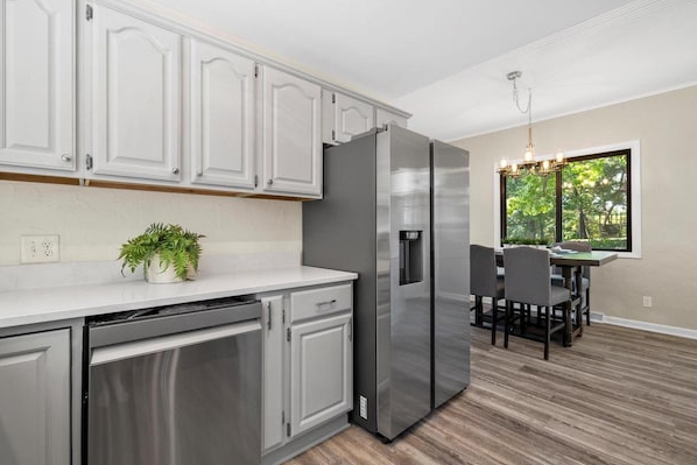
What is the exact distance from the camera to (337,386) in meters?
1.81

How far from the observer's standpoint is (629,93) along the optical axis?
3667 millimetres

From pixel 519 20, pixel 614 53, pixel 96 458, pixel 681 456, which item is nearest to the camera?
pixel 96 458

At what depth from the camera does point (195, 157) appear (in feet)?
5.55

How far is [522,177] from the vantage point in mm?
4793

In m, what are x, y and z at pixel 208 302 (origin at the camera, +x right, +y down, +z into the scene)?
(-0.62, 0.31, 1.43)

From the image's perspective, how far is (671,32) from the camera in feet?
8.28

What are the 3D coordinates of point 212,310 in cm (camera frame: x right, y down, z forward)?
(-57, 33, 136)

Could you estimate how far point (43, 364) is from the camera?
3.43 ft

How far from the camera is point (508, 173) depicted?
3.89 m

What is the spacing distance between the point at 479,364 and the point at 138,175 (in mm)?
2877

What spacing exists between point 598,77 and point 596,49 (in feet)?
2.16

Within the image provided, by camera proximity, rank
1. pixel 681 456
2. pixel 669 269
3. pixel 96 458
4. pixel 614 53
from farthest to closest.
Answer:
pixel 669 269, pixel 614 53, pixel 681 456, pixel 96 458

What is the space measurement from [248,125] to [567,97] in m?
3.71

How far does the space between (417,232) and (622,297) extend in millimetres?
3513

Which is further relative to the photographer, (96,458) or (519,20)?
(519,20)

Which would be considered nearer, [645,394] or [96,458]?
[96,458]

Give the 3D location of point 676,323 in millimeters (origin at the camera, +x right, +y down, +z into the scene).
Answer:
(3564, 990, 3488)

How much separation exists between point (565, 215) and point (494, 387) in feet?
10.2

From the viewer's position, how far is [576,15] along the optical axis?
220 centimetres

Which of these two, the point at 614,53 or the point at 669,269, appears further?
the point at 669,269

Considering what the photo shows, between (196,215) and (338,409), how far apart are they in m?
1.43

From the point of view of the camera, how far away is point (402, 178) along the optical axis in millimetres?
1813
